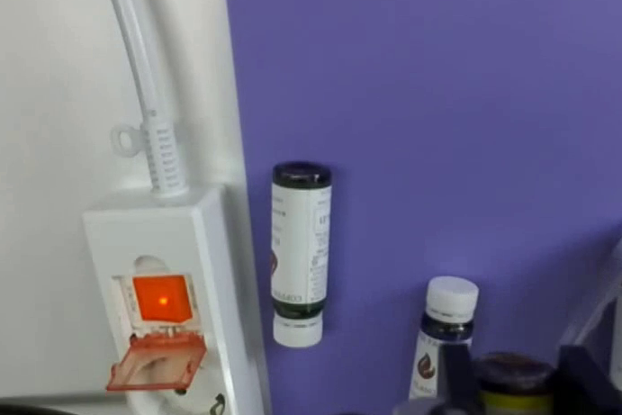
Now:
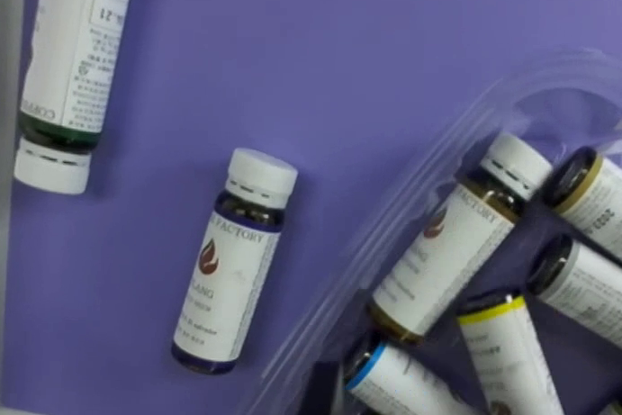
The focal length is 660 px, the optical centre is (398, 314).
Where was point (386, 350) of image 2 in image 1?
hidden
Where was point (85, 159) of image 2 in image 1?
[319, 318]
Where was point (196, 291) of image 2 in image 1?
[420, 390]
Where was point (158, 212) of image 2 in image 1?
[373, 334]
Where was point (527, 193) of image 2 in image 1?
out of view
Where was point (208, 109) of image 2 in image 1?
[397, 254]
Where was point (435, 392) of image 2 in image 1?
out of view
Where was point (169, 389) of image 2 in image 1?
out of view
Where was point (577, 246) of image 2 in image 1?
out of view
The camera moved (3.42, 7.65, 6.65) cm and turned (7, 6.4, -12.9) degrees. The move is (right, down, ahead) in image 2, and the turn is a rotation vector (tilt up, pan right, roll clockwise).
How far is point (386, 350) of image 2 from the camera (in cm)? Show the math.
In image 1: hidden, so can't triangulate
Depth: about 23.1 cm
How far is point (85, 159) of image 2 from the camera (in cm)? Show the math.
In image 1: (319, 318)
Lens distortion: small
Corrected for the turn = (319, 318) rotated by (-7, -6.4, 12.9) degrees = (235, 373)
Shift in y = 373 - 159 = 214 px
Pixels from centre = 373 - 314 = 59 px
Depth = (focal length * move down - pixels from centre * move ahead) / shift = (660 * 7.65 - 59 * 6.65) / 214 = (5049 - 392.35) / 214 = 4656.65 / 214 = 21.8 cm
